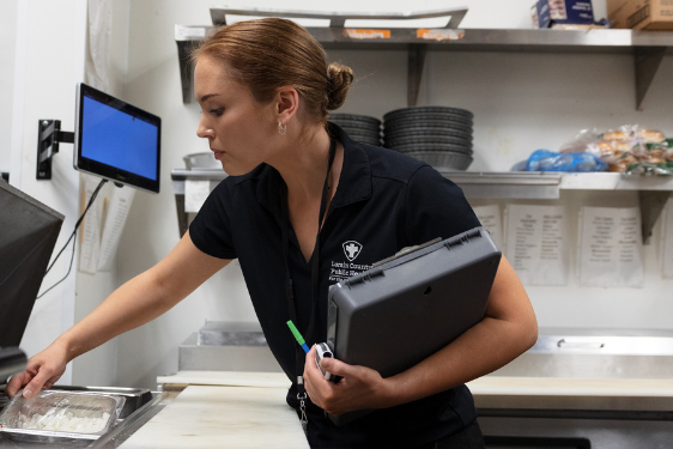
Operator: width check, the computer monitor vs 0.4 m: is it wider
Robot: no
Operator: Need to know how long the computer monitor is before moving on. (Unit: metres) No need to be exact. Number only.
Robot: 0.3
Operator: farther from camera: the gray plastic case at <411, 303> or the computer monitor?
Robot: computer monitor
